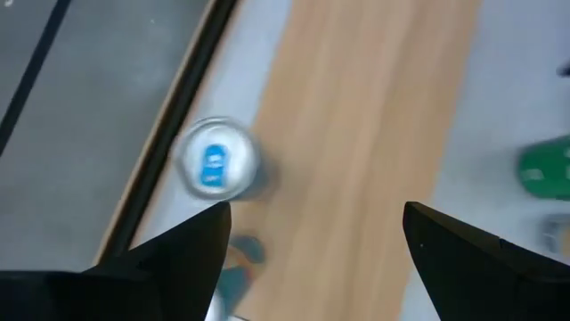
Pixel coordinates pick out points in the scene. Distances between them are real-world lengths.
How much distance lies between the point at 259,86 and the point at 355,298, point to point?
~10.2 inches
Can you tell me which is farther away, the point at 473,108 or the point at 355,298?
the point at 473,108
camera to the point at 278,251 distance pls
~11.6 inches
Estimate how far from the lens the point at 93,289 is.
~1.7 inches
